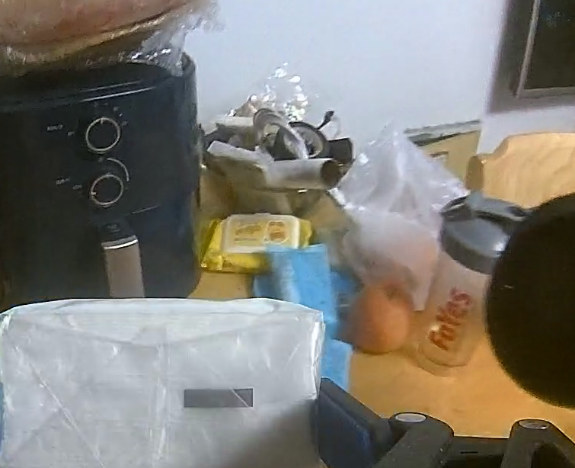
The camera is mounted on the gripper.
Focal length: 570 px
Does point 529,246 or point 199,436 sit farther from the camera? Point 529,246.
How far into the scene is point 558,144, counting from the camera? 830 millimeters.
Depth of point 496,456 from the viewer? 87 millimeters.
